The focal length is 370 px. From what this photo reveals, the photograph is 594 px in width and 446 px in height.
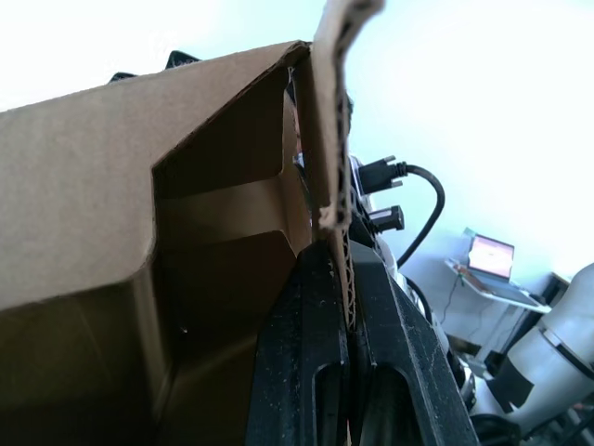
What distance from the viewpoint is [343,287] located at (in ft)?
0.23

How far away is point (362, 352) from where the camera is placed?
63mm

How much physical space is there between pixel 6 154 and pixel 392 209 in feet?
0.61

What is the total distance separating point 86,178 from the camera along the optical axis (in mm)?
61

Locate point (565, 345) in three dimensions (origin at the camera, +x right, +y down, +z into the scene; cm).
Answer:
(23.4, 11.0, 31.4)

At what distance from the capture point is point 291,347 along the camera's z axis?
63 mm

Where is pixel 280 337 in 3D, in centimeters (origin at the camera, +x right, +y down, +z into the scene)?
(-0.3, 2.1, 6.4)

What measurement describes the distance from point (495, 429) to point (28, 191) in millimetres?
386

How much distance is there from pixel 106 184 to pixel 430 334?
6.3 centimetres

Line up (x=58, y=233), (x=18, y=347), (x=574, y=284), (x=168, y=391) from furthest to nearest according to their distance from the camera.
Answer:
(x=574, y=284)
(x=168, y=391)
(x=18, y=347)
(x=58, y=233)

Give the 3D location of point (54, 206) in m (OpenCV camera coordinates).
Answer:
(-0.041, -0.002, 0.060)

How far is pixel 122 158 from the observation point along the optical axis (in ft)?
0.20

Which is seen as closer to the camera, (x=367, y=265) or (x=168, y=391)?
(x=367, y=265)

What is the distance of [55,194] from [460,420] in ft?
0.25

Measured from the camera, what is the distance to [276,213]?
0.573 feet

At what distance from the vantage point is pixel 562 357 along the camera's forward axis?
0.31m

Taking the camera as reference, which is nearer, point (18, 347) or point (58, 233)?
point (58, 233)

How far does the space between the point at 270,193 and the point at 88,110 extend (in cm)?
11.1

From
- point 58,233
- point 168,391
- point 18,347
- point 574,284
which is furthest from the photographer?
point 574,284

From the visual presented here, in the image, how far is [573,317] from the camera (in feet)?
1.03

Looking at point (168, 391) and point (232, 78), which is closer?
point (232, 78)

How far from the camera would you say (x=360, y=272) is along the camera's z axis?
0.07 meters
